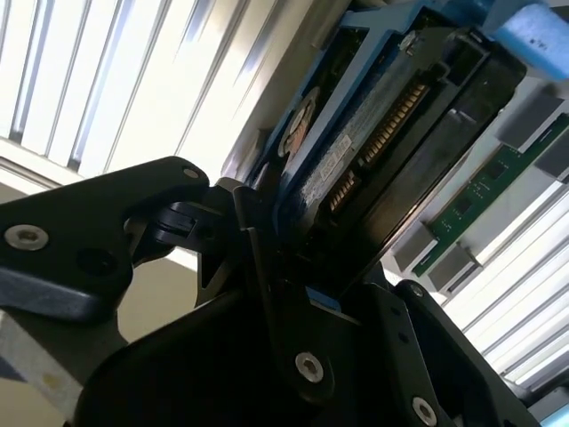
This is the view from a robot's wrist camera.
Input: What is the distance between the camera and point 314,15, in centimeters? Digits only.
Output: 20.3
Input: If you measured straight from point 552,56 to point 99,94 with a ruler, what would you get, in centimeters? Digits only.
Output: 24.3
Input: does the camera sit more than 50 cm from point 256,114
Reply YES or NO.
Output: NO
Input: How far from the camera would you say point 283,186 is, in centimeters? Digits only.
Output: 14.6
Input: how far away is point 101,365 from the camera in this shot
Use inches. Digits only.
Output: 2.3
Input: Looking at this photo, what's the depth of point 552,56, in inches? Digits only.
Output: 3.1
